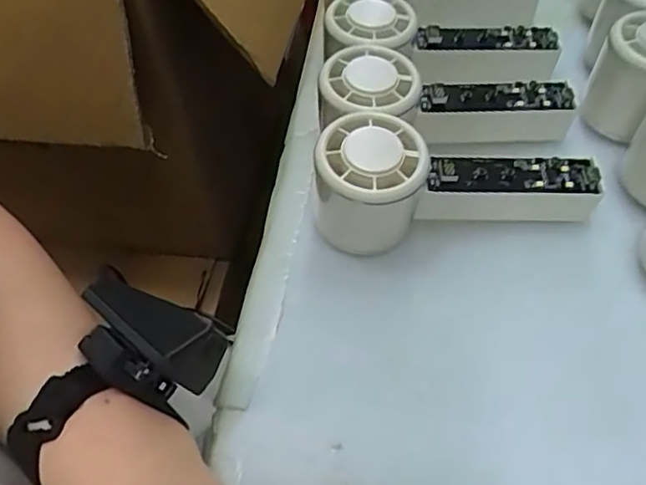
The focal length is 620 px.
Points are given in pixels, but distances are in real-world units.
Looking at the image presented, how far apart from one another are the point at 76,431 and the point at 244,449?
0.248ft

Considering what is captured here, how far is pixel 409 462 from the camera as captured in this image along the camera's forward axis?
0.276m

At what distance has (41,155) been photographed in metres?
0.778

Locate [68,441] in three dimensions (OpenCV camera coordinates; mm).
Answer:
(-100, 78, 244)

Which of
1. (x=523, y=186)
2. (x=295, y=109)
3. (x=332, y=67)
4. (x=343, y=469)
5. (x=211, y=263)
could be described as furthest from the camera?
(x=211, y=263)

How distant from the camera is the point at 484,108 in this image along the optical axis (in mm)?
354

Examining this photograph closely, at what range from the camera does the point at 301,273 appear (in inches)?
13.36

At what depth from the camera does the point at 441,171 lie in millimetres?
321

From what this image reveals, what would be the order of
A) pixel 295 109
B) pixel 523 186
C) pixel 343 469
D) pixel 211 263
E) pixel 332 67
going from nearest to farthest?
pixel 343 469
pixel 523 186
pixel 332 67
pixel 295 109
pixel 211 263

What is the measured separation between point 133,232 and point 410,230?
0.557 metres

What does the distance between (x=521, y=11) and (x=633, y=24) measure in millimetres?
108

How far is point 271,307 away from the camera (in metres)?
0.329

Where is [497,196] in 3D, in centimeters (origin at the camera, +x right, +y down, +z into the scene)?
(9.0, -2.4, 32.2)

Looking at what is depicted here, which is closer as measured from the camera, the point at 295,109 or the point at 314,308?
the point at 314,308

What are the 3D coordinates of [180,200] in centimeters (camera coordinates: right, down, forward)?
(-17.3, -5.1, 75.4)

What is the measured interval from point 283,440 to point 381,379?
2.11 inches

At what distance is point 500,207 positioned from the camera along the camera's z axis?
1.089 feet

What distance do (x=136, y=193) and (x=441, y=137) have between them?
1.647 feet

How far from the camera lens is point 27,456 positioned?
250 millimetres

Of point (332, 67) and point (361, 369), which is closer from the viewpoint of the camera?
point (361, 369)

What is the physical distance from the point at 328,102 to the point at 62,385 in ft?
0.641

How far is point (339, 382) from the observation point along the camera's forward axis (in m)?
0.297
